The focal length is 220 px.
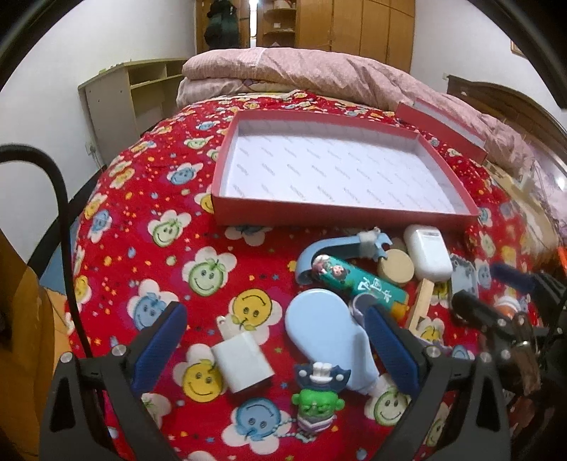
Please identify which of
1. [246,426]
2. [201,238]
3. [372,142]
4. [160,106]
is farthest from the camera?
[160,106]

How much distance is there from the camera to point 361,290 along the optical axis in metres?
0.137

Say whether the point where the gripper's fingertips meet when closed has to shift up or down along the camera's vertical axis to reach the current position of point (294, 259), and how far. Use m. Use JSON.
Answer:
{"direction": "up", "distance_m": 0.022}

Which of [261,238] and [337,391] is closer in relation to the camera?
[337,391]

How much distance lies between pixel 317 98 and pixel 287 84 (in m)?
0.252

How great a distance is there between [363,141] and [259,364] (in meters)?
0.303

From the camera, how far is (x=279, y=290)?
148 mm

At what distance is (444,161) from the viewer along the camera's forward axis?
214mm

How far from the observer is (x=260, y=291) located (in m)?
0.147

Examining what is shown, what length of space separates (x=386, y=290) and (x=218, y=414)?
138 millimetres

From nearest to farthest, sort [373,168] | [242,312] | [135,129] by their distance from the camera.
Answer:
[242,312], [373,168], [135,129]

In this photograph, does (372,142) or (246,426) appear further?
(372,142)

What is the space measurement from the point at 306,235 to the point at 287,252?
2.2 centimetres

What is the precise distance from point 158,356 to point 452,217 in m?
0.248

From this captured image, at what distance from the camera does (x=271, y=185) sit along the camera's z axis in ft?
0.663

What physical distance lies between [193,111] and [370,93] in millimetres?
654

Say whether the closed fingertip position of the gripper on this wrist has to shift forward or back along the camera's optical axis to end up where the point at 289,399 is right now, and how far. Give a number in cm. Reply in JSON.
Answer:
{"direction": "back", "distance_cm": 2.5}

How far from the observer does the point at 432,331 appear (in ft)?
0.405

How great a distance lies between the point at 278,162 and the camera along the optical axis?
8.91 inches

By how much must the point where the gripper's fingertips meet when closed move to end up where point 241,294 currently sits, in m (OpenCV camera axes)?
(-0.022, 0.001, 0.015)

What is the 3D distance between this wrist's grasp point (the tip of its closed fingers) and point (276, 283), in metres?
0.021

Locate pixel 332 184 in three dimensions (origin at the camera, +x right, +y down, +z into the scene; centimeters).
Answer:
(5.8, -5.8, 20.8)

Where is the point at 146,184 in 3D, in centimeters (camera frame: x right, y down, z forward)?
(-13.8, -6.2, 20.0)

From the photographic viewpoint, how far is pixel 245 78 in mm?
639

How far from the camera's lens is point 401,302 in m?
0.132

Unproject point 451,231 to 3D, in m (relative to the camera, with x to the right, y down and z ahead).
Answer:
(0.195, -0.012, 0.180)

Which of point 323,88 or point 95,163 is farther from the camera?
point 95,163
